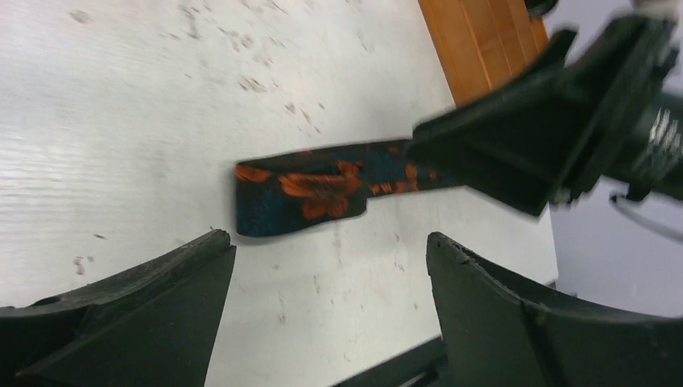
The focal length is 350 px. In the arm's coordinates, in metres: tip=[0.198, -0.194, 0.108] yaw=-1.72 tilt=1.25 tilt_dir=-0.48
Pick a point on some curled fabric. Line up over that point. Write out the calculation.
Curled fabric: pixel (304, 189)
Spot straight below the gripper: (222, 249)
Gap right in the image ≈ 0.025 m
Gap up in the image ≈ 0.034 m
Image right, in the arm's axes = (cos(yaw), sin(yaw)) = (cos(-1.72), sin(-1.72)) = (-0.149, -0.989)
Image up, in the arm's axes = (-sin(yaw), cos(yaw)) = (0.989, -0.149)
Move = gap right * image right + gap up * image up = 0.025 * (-0.149, -0.989) + 0.034 * (0.989, -0.149) = (0.030, -0.030) m
Target = tip + move = (0.198, -0.194) + (0.030, -0.030) = (0.228, -0.224) m
Distance to move = sqrt(0.030^2 + (-0.030)^2) = 0.042 m
Lined up already (within 0.02 m)? 0.042 >= 0.02, so no
